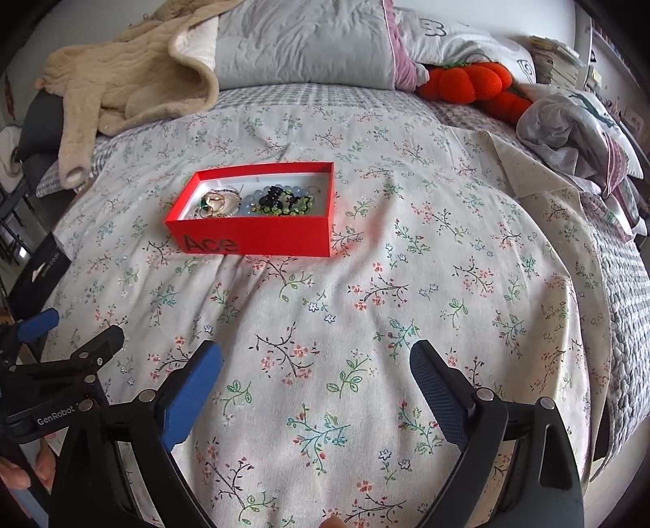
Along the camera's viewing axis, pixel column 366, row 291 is 23.5 cm out.
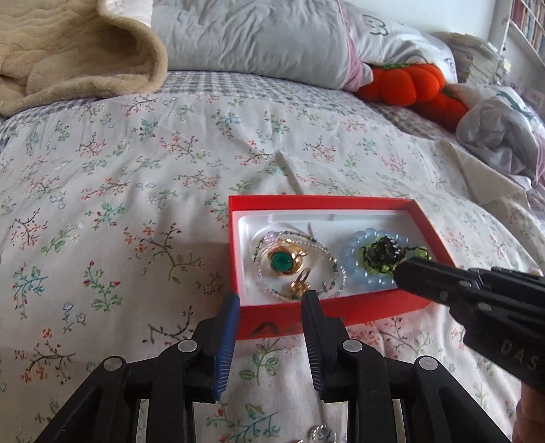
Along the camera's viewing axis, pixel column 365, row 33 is 61.7 cm out.
